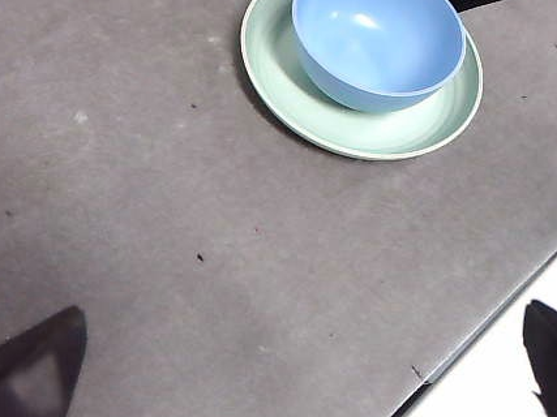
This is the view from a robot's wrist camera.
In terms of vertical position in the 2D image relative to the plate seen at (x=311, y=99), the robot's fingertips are further down.
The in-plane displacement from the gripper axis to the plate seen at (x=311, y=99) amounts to 0.2 centimetres right and 3.4 centimetres down.
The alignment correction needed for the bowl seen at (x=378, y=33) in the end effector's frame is 6.1 centimetres right and 0.9 centimetres up.
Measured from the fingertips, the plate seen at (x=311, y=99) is 35.6 centimetres away.
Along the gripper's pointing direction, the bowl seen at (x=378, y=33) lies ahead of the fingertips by 42.0 centimetres.
